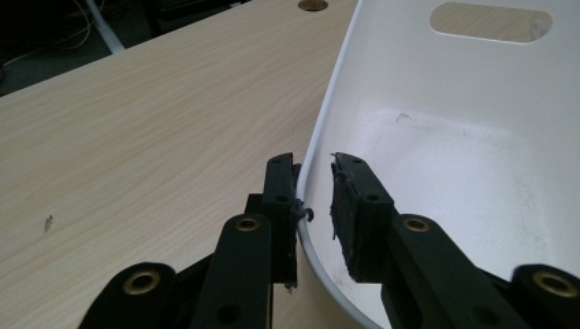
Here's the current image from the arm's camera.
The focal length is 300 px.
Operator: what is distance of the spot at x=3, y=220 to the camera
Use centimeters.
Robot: 24.8 cm
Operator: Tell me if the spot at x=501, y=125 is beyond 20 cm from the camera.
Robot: yes
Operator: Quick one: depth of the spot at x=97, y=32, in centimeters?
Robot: 166.3 cm
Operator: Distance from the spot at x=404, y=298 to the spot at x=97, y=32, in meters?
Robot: 2.094 m
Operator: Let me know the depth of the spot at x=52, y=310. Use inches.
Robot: 7.9 in
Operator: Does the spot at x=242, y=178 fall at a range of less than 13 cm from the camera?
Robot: no
